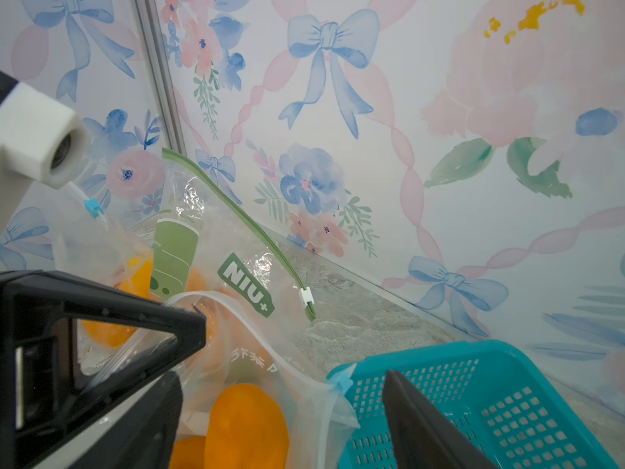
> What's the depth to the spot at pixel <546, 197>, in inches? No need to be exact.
14 inches
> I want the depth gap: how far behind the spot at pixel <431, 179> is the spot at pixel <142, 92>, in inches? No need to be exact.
5 inches
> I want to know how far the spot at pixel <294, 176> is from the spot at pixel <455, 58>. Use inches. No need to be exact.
12 inches
